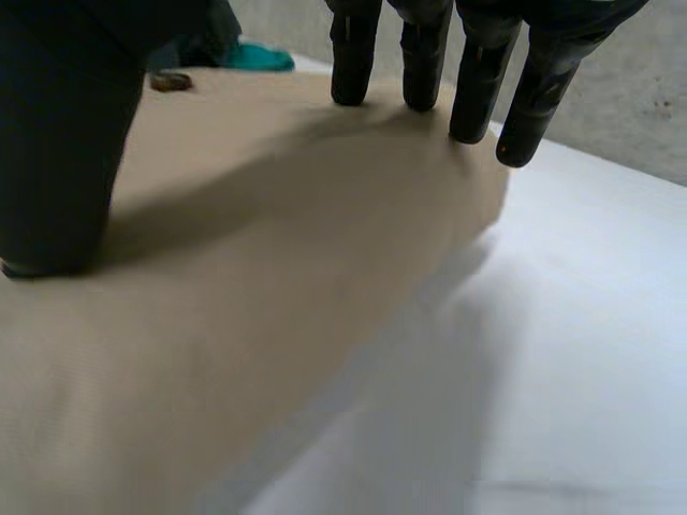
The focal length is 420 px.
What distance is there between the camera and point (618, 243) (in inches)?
12.16

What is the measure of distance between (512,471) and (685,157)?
51.3 centimetres

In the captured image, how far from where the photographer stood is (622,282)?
0.259 meters

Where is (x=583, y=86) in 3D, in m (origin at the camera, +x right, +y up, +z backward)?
(0.299, 0.206, -0.515)

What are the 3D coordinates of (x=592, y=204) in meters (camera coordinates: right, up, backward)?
(0.223, 0.044, -0.371)

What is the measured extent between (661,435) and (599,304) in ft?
0.279

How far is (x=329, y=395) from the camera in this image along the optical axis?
154mm

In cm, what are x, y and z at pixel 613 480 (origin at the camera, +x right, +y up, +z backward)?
(9.4, -7.8, -14.4)

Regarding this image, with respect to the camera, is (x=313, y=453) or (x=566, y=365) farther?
(x=566, y=365)

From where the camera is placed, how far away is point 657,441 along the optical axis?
0.161 m

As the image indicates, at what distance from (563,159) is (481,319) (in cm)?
36.6

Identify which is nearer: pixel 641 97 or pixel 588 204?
pixel 588 204

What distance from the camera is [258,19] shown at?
0.780 m

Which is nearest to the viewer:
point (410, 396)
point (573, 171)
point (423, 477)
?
point (423, 477)

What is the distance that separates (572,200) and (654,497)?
0.281 m

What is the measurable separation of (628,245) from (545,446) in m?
0.225

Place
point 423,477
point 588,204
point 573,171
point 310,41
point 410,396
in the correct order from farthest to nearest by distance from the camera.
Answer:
point 310,41
point 573,171
point 588,204
point 410,396
point 423,477

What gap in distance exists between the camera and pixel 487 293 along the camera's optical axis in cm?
22.5

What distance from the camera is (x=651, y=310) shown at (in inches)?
9.40

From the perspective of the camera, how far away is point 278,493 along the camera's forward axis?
4.82 inches

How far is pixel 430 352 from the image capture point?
18.2 cm

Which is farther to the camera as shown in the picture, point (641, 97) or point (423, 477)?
point (641, 97)

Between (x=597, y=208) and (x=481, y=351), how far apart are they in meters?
0.252
